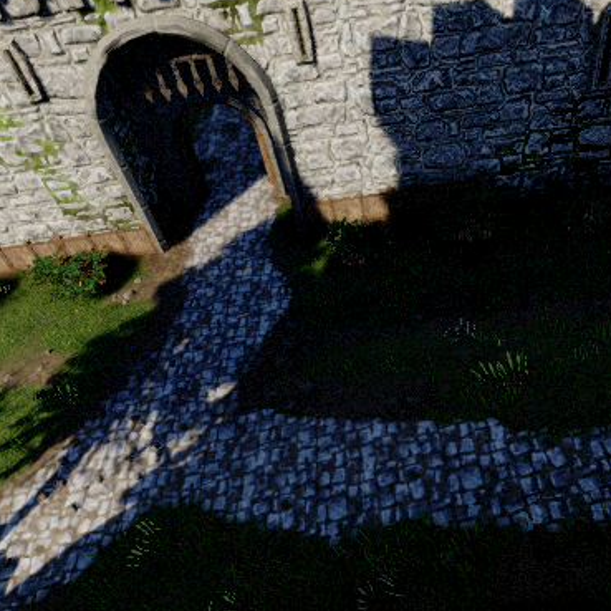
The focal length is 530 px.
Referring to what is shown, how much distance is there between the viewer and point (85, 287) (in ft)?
59.2

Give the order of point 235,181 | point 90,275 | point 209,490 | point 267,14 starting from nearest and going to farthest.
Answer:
point 209,490 < point 267,14 < point 90,275 < point 235,181

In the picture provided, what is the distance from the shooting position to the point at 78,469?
1363 centimetres

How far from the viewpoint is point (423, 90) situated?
631 inches

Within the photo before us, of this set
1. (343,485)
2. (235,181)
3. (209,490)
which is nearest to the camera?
(343,485)

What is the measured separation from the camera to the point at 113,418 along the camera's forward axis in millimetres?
14631

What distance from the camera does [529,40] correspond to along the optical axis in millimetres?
14963

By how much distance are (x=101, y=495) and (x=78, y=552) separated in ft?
4.37

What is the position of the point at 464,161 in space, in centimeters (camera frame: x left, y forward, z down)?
(-527, 1736, -461)

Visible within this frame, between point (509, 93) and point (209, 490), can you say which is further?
point (509, 93)

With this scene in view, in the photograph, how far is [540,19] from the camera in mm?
14604

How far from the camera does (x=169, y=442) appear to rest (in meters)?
13.6

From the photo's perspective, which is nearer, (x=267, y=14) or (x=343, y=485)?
(x=343, y=485)

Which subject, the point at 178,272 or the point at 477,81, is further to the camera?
the point at 178,272

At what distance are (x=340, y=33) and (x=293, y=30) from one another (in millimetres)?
1218

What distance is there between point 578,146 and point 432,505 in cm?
1324

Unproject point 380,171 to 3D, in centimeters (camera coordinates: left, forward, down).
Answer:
(-255, 1775, -425)

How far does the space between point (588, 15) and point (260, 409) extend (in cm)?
1380

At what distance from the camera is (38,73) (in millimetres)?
16378

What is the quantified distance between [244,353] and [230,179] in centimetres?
979

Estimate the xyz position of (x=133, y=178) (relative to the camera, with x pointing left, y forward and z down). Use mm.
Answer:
(5091, 18187, -3754)

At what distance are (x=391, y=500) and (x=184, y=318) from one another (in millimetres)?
9305

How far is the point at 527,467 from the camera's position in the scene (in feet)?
31.0
